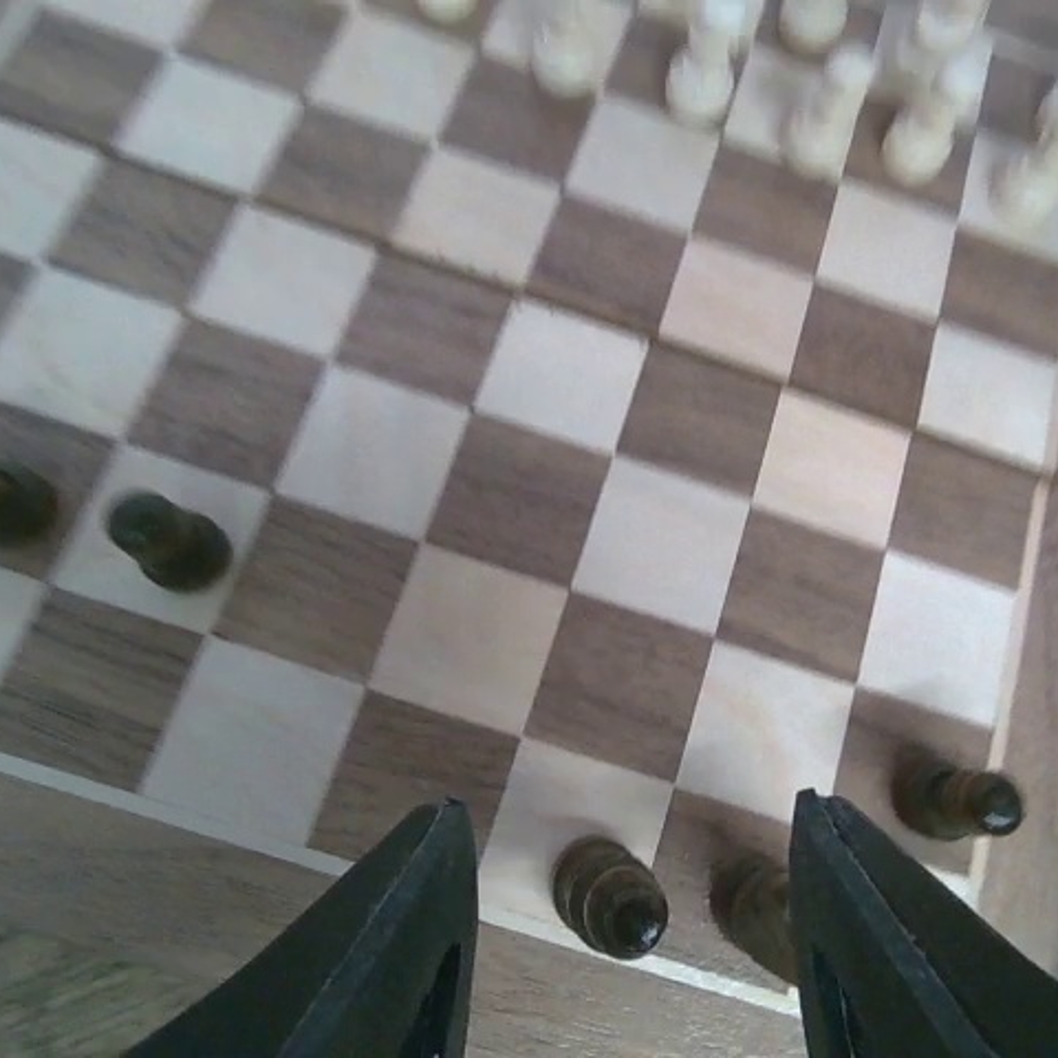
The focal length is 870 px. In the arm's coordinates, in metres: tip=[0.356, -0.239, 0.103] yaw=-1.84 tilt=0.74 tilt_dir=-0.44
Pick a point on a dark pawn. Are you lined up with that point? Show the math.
Dark pawn: pixel (1, 505)
Going straight down, the gripper lands at: (580, 831)
Offset right in the picture ≈ -0.103 m
Offset up in the picture ≈ 0.055 m
Picture right, in the arm's axes = (cos(yaw), sin(yaw)) = (cos(-1.84), sin(-1.84)) = (-0.266, -0.964)
Picture up, in the arm's axes = (-sin(yaw), cos(yaw)) = (0.964, -0.266)
Move = offset right × picture right + offset up × picture up = -0.103 × (-0.266, -0.964) + 0.055 × (0.964, -0.266) = (0.080, 0.085) m
Target = tip + move = (0.356, -0.239) + (0.080, 0.085) = (0.436, -0.154) m
Distance to move = √(0.080² + 0.085²) = 0.117 m
Lined up (within 0.02 m)? 0.117 ≥ 0.02, so no
